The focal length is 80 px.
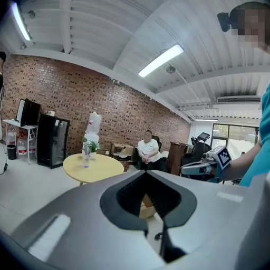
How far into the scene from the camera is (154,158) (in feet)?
7.805

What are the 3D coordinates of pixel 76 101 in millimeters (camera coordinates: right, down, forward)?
(-2162, -1205, 2512)

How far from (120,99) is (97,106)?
39.20 inches

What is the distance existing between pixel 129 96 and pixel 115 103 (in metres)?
0.809

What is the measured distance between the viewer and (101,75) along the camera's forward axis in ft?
9.111

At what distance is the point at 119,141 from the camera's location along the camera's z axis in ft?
11.360

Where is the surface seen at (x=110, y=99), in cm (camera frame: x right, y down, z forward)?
(-101.1, -143.9, 311.1)

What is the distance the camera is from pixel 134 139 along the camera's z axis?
380.9cm

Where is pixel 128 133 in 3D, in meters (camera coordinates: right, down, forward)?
(-0.278, -0.060, 3.639)

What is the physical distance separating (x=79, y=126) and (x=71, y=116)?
1.482 feet

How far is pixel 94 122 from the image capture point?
240.1 cm

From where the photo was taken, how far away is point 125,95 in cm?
338.7

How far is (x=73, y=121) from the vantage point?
2.545 metres

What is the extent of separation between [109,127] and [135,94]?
2.007 metres

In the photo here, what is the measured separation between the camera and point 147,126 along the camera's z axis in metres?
4.080

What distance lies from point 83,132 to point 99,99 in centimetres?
140.8

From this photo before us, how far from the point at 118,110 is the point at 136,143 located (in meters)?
1.707

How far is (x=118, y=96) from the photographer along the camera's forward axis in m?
3.243
